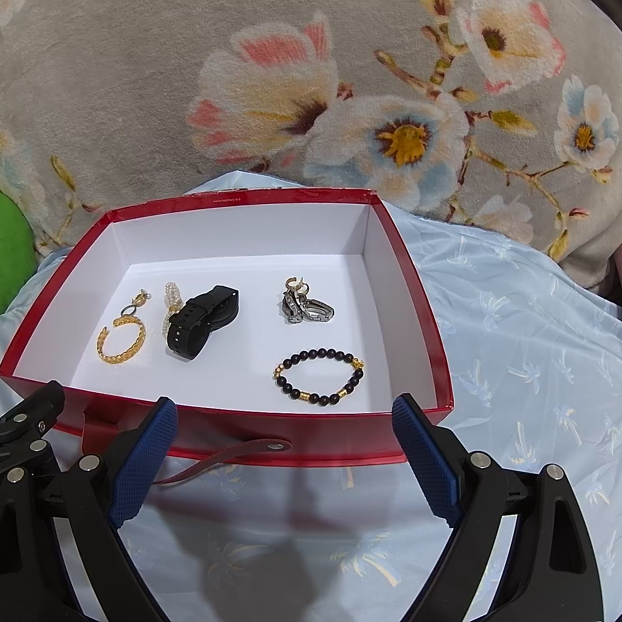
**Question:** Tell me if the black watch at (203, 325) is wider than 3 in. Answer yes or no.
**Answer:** No

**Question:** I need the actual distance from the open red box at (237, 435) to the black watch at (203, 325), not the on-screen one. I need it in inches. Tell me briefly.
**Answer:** Roughly 5.1 in.

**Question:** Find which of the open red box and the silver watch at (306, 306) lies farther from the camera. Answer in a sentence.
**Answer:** I think the silver watch.

